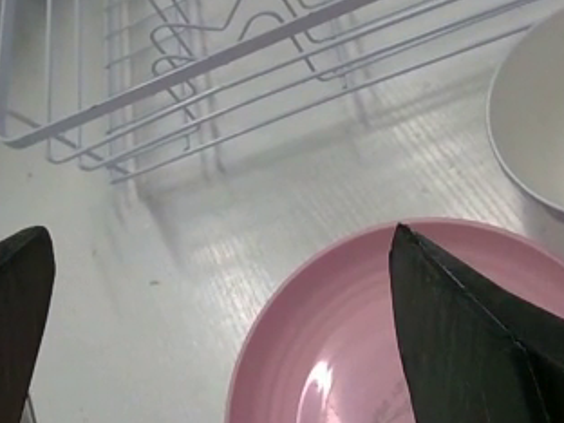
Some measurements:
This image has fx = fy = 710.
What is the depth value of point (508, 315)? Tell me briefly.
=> Depth: 3.9 in.
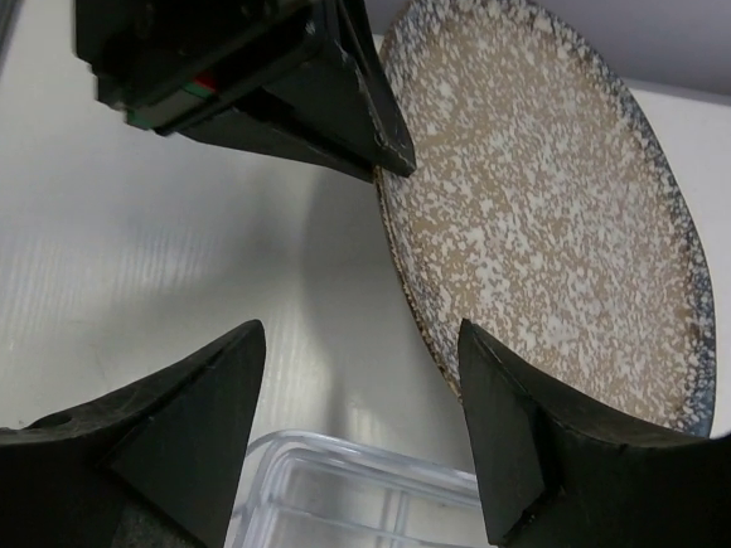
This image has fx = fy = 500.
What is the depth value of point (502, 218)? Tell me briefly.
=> Depth: 8.7 in.
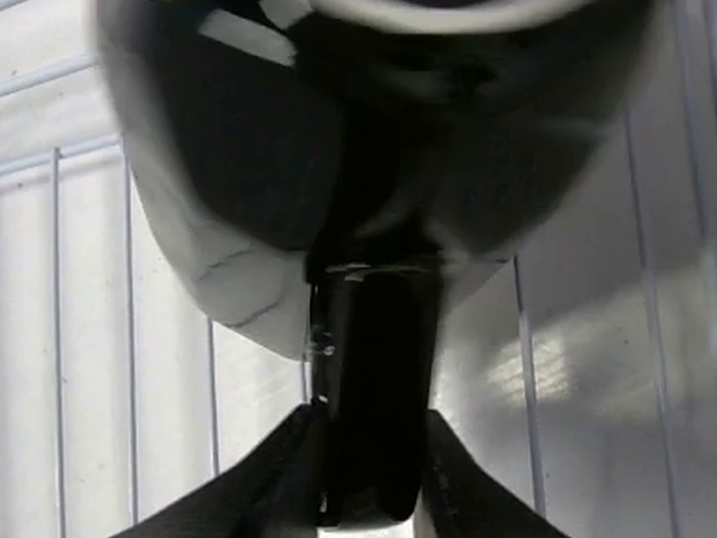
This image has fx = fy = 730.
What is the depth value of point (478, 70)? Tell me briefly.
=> Depth: 3.1 in.
